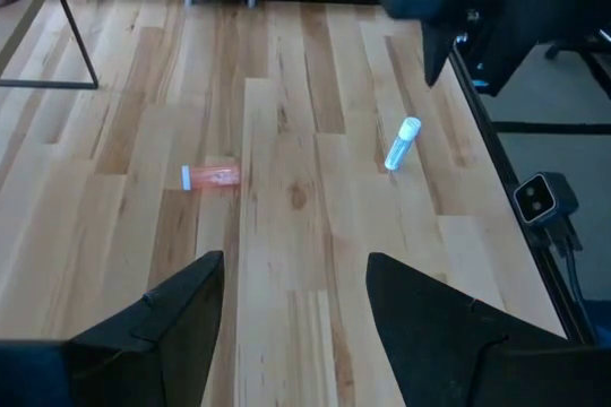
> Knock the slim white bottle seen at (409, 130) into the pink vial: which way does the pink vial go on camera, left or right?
left
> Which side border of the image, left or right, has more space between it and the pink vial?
right
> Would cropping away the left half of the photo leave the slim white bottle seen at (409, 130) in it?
yes
